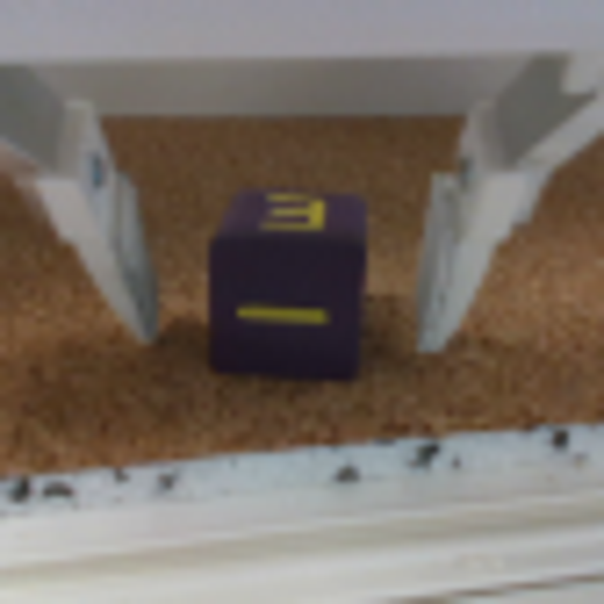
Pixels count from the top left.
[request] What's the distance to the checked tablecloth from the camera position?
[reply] The camera can't see the checked tablecloth from here.
[request] For this image, is the surface at (355, 456) less than 0.1 metres away from the camera?
[reply] no
[request] What's the distance between the surface at (485, 442) and the purple cube @ (291, 291)?
[reply] I'd say 0.055 metres.
